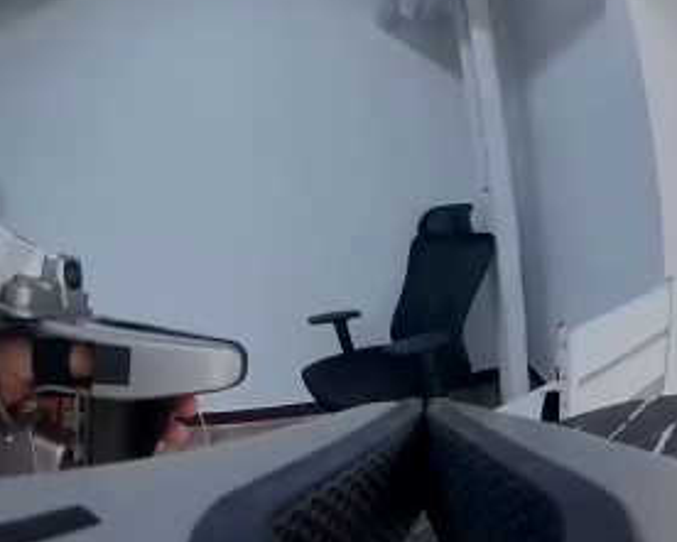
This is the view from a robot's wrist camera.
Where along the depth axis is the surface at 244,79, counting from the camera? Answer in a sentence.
That's 1.81 m.

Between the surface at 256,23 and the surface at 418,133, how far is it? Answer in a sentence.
I get 1.06 m.

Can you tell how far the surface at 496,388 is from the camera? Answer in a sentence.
The camera is 1.88 m from the surface at 496,388.

